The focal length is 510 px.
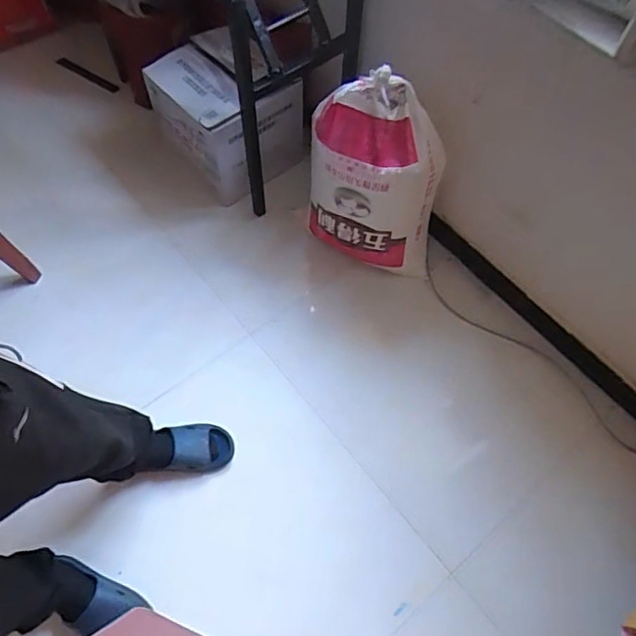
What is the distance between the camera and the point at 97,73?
187.4 centimetres

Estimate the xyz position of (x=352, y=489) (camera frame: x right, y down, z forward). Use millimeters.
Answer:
(94, 464, 1389)

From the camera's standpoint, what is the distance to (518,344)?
5.201 ft

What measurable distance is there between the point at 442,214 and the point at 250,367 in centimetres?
73.8

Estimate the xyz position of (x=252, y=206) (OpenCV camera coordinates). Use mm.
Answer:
(-210, -360, 1657)

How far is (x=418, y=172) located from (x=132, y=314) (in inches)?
41.16

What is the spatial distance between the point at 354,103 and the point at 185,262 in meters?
0.764

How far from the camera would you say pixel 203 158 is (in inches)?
58.97

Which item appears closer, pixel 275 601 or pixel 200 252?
pixel 275 601

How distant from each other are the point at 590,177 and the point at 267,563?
49.42 inches

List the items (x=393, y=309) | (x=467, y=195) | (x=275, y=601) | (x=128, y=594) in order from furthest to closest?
(x=393, y=309) → (x=467, y=195) → (x=275, y=601) → (x=128, y=594)

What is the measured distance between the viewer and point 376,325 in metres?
1.630

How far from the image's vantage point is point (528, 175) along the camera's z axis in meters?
1.301

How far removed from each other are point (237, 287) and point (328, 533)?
2.546 ft

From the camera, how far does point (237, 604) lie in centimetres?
128.8

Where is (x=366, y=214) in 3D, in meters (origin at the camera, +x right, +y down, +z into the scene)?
(0.132, -0.279, 1.391)

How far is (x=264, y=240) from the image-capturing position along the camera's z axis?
1.707m

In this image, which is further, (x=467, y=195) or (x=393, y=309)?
(x=393, y=309)

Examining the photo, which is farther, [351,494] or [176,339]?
[176,339]

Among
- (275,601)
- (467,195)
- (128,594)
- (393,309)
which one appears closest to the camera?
(128,594)

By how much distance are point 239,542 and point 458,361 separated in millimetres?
834

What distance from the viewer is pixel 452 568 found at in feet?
4.119

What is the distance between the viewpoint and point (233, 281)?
1644mm
